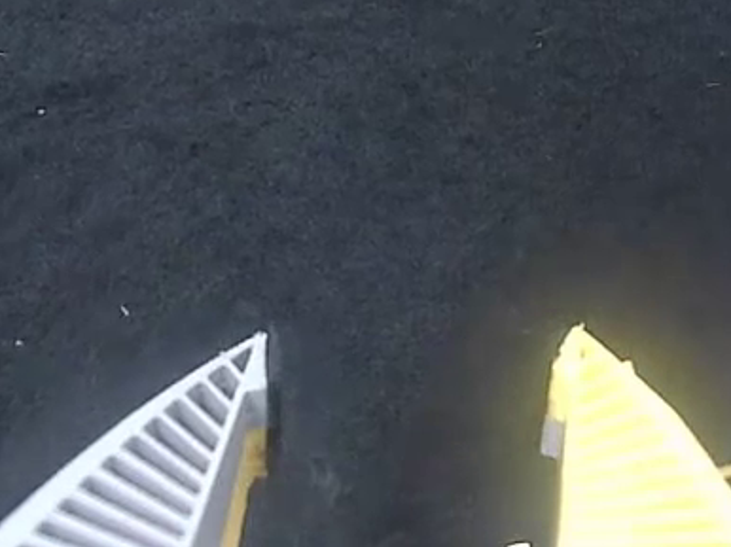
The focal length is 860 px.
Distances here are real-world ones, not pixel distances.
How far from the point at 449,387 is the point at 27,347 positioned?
9.4 centimetres

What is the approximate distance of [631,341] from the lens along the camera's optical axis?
8.42 inches

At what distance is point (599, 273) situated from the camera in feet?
0.72

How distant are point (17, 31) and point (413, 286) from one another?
12.1 centimetres

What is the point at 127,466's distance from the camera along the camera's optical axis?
103mm

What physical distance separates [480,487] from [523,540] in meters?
0.01

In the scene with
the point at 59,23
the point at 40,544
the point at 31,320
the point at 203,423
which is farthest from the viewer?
the point at 59,23

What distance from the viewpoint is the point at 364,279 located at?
0.21 metres

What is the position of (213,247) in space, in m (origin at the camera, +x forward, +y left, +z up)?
(0.206, 0.036, 0.006)

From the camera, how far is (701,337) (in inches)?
8.58

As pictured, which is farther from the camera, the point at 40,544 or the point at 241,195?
the point at 241,195

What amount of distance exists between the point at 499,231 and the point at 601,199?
0.03 metres

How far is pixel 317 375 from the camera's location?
0.20 metres

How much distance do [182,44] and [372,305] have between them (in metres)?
0.09

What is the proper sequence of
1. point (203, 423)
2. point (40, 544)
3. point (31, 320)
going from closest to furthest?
1. point (40, 544)
2. point (203, 423)
3. point (31, 320)

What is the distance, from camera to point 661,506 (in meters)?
0.10

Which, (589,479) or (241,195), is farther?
(241,195)

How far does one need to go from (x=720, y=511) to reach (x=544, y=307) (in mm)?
121

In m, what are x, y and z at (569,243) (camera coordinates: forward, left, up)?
(0.223, -0.053, 0.008)

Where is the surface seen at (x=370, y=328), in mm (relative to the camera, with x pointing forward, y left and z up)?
(204, -1, -13)

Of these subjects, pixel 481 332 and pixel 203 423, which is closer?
pixel 203 423

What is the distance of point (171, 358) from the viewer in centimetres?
19.3

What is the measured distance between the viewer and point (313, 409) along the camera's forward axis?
0.635ft
